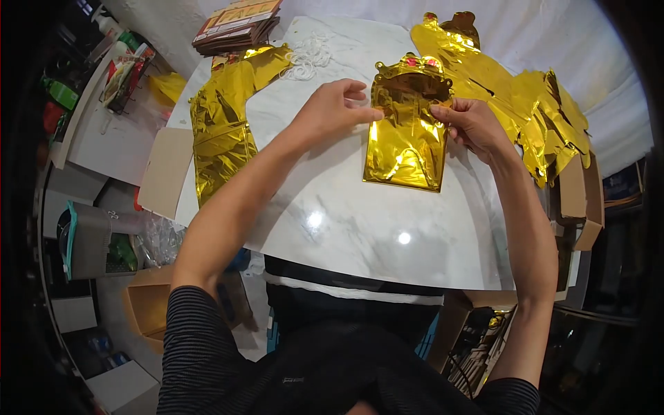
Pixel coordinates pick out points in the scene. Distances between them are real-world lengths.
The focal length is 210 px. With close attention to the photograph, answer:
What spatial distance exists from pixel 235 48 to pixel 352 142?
402 millimetres

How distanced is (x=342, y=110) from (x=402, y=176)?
0.461 feet

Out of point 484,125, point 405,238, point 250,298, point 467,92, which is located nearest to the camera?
point 484,125

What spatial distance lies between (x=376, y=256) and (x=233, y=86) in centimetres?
44.9

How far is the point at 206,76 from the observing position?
1.308 ft

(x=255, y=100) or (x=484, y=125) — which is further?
(x=255, y=100)

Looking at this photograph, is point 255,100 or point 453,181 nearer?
point 453,181

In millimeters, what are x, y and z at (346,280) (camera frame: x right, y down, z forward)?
(26, 186, 470)

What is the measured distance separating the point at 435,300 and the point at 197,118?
0.731 metres

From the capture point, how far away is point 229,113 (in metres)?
0.370

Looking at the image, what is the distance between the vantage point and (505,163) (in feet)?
0.715

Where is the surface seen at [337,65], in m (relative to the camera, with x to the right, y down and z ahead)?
(0.003, -0.282, 0.381)

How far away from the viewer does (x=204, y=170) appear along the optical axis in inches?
13.74

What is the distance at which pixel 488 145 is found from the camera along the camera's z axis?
235 mm

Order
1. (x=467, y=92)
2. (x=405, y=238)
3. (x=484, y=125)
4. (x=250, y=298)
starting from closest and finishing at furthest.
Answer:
(x=484, y=125), (x=405, y=238), (x=467, y=92), (x=250, y=298)

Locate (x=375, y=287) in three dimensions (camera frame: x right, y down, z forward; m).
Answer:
(0.095, 0.205, 0.467)

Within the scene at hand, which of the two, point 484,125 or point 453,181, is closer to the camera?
point 484,125

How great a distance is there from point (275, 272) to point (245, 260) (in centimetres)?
54.6

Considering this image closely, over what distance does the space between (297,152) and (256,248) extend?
175mm

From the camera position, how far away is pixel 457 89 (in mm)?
354

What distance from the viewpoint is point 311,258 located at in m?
0.320

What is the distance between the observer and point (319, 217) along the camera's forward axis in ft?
1.081

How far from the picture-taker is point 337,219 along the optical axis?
32.7cm
